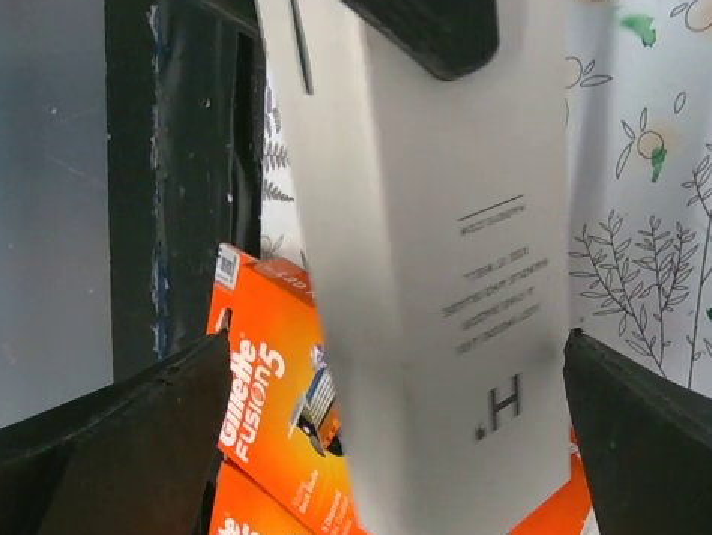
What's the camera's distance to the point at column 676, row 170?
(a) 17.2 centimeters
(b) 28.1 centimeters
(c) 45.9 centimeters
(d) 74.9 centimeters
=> (a) 17.2 centimeters
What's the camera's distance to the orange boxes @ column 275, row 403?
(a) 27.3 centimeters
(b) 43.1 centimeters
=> (a) 27.3 centimeters
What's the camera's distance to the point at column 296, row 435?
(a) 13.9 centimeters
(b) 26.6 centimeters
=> (b) 26.6 centimeters
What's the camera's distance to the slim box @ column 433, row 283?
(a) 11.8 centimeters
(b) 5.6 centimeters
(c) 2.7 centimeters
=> (a) 11.8 centimeters
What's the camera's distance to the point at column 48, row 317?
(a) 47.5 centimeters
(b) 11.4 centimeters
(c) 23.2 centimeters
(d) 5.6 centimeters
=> (a) 47.5 centimeters
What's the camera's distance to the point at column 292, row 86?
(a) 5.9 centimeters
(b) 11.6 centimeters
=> (b) 11.6 centimeters
